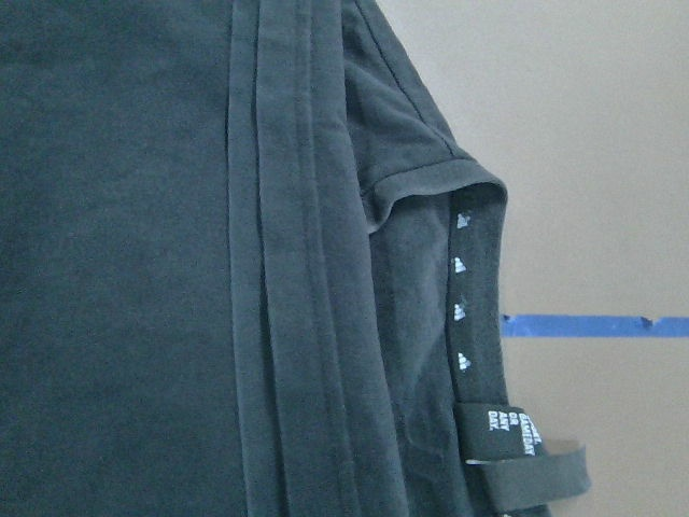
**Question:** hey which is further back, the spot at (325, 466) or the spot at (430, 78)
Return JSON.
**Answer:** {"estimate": "spot at (430, 78)"}

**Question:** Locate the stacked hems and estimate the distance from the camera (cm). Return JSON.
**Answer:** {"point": [280, 269], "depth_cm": 18.5}

